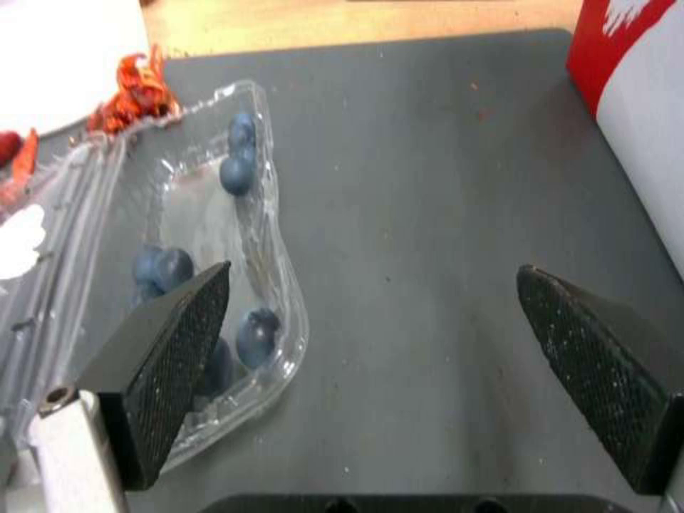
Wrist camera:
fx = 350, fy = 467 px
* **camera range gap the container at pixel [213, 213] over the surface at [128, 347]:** 15 cm
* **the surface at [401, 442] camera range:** 13 cm
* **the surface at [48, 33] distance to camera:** 28 cm
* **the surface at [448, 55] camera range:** 32 cm
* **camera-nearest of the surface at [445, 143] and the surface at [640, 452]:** the surface at [640, 452]
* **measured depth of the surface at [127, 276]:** 20 cm
